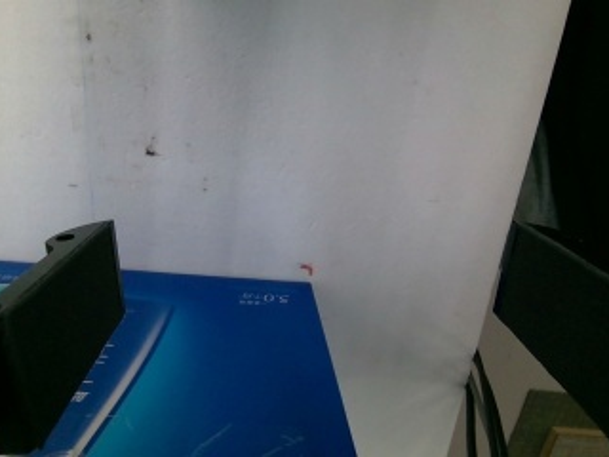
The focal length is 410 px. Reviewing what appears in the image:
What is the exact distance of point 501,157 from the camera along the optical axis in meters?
0.294

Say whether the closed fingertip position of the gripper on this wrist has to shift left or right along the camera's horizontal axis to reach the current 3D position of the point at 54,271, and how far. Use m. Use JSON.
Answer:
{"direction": "left", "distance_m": 0.046}

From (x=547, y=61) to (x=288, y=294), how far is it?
0.740 ft

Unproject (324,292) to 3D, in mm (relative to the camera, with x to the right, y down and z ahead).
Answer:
(14, 47, 310)

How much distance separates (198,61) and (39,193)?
138 millimetres

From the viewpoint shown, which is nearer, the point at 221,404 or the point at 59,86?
the point at 221,404

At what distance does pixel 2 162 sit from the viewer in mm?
253

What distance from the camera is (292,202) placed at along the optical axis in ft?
0.936

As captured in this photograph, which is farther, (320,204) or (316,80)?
(320,204)

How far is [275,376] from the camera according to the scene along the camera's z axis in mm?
202

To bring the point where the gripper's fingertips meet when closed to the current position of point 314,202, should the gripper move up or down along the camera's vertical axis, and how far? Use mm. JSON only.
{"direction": "up", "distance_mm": 25}

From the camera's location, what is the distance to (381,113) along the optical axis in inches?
10.78

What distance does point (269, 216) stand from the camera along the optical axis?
28.6 cm

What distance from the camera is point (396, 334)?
329 mm

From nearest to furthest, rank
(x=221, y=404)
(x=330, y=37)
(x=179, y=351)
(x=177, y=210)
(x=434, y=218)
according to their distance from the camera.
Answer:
(x=221, y=404) → (x=179, y=351) → (x=330, y=37) → (x=177, y=210) → (x=434, y=218)

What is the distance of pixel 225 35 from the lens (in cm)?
24.7

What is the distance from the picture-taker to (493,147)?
0.954 ft

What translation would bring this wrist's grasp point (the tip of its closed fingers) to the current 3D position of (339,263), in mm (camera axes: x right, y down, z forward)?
(24, 18, 190)

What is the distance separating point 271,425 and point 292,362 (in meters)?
0.043

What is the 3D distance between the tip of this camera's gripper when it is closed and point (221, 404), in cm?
10.4

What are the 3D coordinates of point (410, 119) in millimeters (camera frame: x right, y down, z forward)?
(69, -72, 277)

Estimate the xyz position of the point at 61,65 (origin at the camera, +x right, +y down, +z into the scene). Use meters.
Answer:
(-0.148, -0.100, 0.240)

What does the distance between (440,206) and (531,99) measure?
0.294 feet

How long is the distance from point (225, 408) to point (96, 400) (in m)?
0.056

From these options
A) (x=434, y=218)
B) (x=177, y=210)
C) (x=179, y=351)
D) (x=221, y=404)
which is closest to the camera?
(x=221, y=404)

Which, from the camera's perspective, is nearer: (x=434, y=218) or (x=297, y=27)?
(x=297, y=27)

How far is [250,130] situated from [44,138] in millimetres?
132
